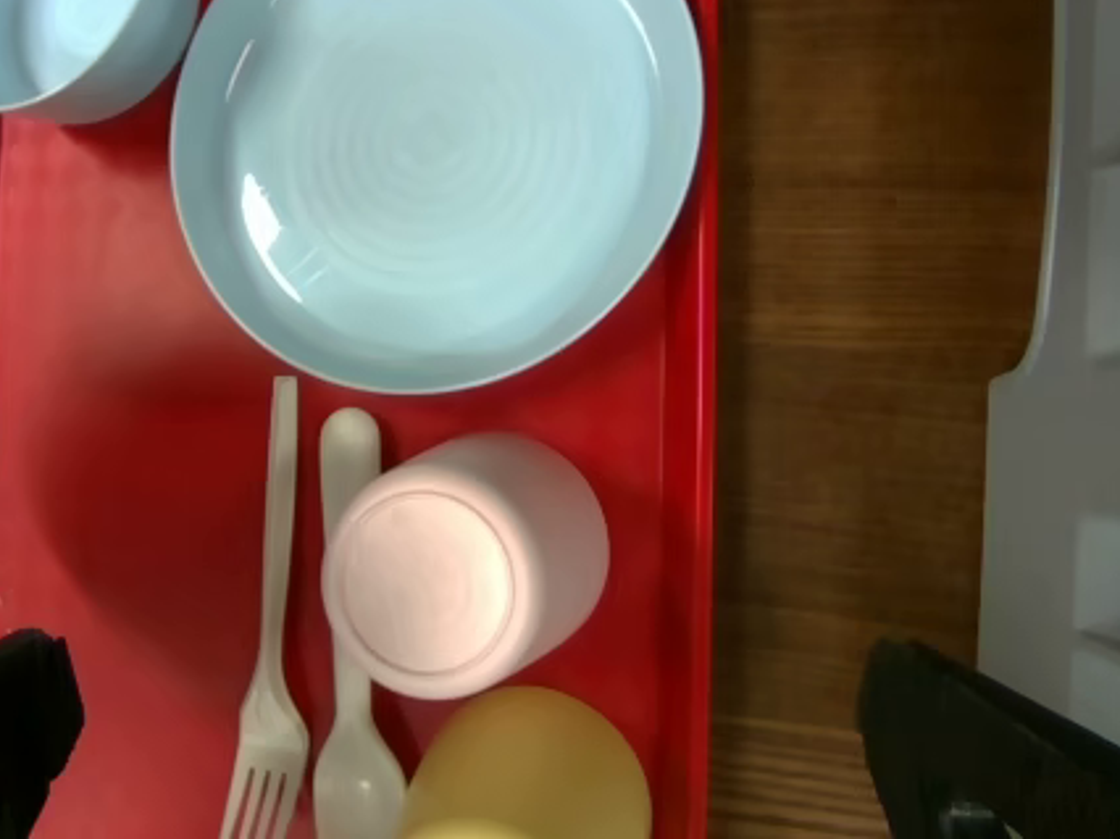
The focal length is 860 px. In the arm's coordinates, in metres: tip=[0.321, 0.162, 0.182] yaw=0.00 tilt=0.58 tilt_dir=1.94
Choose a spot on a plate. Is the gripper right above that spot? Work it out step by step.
Plate: at (437, 117)
Spot straight below the gripper: (593, 539)
Gap right in the picture ≈ -0.056 m
Gap up in the picture ≈ 0.143 m
Picture right, in the arm's axes = (cos(yaw), sin(yaw)) = (cos(0.00), sin(0.00)) = (1.000, 0.000)
Picture up, in the arm's axes = (-sin(yaw), cos(yaw)) = (0.000, 1.000)
Move = gap right · picture right + gap up · picture up = -0.056 · (1.000, 0.000) + 0.143 · (0.000, 1.000) = (-0.056, 0.143) m
Target = tip + move = (0.321, 0.162) + (-0.056, 0.143) = (0.265, 0.305) m
Length of the move = √((-0.056)² + 0.143²) = 0.154 m
Lined up (within 0.02 m)? 0.154 ≥ 0.02, so no
